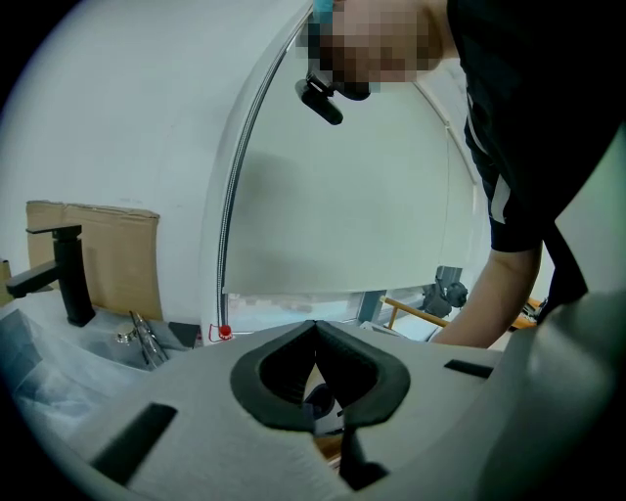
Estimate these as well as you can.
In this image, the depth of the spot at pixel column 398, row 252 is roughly 0.837 meters.
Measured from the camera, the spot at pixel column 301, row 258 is 0.569 meters away.
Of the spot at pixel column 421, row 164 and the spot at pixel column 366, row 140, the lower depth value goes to the spot at pixel column 366, row 140.
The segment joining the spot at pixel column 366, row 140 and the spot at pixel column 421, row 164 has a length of 0.587 meters.
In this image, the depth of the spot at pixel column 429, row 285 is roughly 1.307 meters.
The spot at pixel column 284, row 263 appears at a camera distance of 0.543 meters.
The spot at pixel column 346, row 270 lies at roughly 0.675 meters from the camera.
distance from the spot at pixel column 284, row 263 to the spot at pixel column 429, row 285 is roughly 1.572 meters
